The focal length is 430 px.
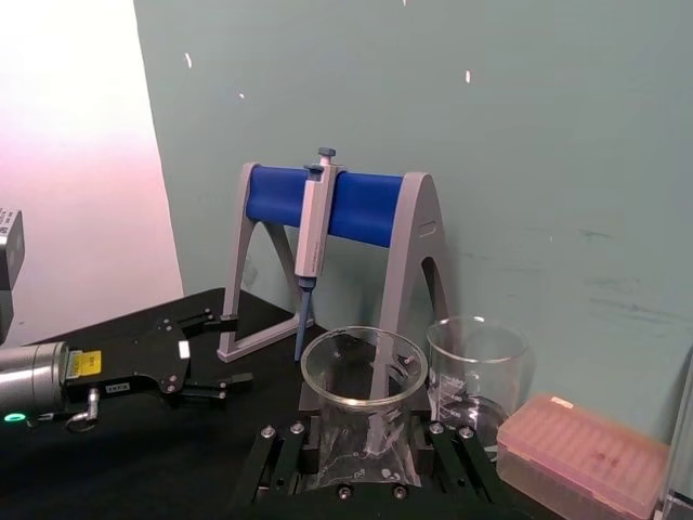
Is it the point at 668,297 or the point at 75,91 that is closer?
the point at 668,297

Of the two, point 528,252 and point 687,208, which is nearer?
point 687,208

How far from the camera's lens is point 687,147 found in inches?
12.28

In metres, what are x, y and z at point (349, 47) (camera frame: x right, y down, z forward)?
(0.006, -0.261, 0.519)

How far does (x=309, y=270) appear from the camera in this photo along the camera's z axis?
452 millimetres

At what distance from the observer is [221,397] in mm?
358

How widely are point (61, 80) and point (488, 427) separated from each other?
0.954 meters

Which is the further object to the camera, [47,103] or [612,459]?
[47,103]

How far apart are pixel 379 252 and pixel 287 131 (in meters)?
0.238

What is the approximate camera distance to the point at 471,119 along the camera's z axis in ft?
1.406

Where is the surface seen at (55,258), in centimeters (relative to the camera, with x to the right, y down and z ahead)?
(-60.8, -0.4, 89.2)

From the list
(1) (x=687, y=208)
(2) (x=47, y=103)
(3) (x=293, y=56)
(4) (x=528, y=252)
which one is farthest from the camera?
(2) (x=47, y=103)

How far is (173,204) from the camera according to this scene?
3.305ft

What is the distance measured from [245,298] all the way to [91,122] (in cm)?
48.9

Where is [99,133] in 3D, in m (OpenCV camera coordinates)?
(-0.513, -0.265, 0.886)

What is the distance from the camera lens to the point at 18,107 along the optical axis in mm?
792

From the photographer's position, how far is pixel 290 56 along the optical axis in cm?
59.7

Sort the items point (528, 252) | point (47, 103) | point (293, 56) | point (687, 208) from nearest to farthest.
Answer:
point (687, 208) → point (528, 252) → point (293, 56) → point (47, 103)

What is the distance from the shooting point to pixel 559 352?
1.386 feet

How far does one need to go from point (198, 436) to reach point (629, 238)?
460 millimetres

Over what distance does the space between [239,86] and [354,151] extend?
0.277 m

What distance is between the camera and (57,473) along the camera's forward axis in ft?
1.354

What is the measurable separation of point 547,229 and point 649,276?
9.0cm
